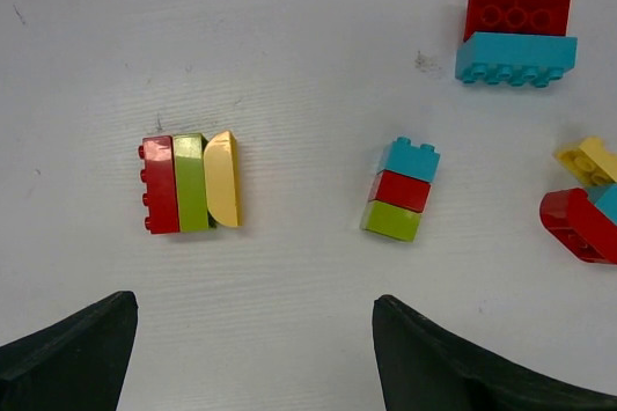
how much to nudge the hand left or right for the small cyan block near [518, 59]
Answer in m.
Right: 0.161 m

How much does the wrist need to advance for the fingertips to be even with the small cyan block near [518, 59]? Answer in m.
0.190 m

